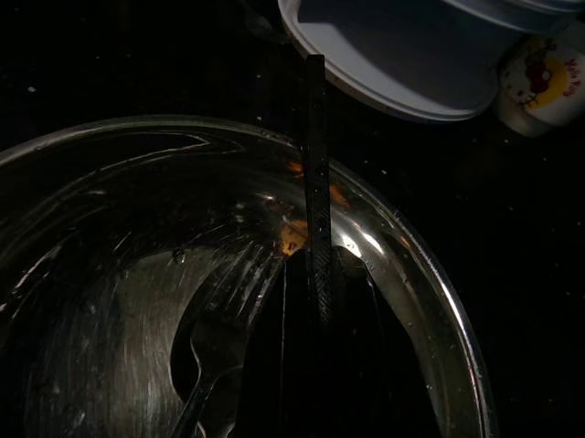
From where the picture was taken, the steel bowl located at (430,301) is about 14.2 centimetres away.
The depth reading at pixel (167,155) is 14.4 centimetres.
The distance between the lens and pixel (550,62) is 32.3 centimetres.
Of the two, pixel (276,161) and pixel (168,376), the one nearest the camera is pixel (168,376).
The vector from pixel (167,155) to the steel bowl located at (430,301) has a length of 11.5 centimetres.
